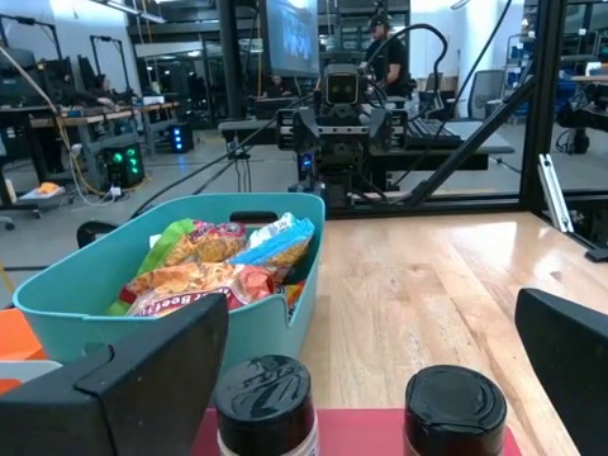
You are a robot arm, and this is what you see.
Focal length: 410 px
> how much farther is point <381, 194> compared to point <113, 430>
71.9 centimeters.
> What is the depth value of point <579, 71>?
468.8 centimeters.
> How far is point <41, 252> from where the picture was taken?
297.8 centimeters.
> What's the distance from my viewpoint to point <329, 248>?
62.8 centimeters.
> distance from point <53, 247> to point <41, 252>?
10.2 centimeters.
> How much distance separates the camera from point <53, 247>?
307.0 centimeters.
